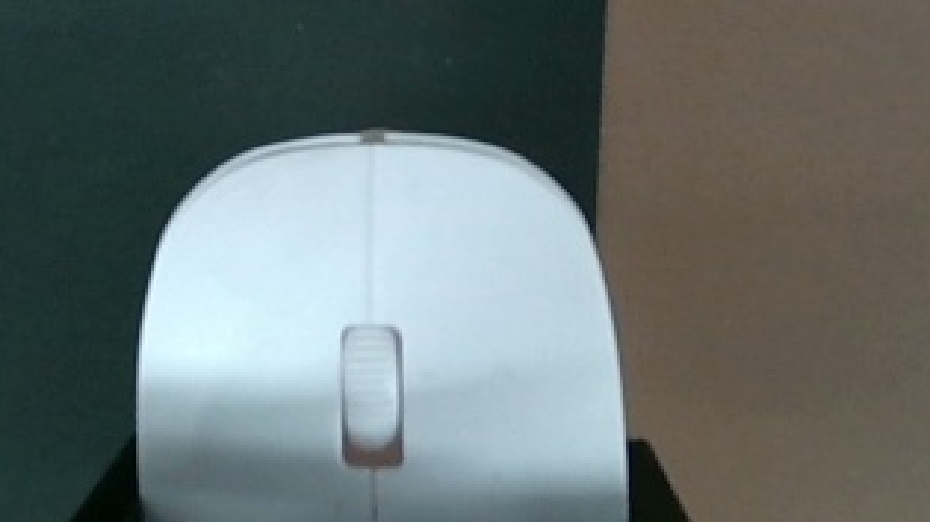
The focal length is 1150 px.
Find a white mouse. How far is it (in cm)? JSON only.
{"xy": [385, 408], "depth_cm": 13.2}
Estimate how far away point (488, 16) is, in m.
0.246
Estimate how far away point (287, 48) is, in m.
0.248
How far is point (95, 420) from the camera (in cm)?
28.3
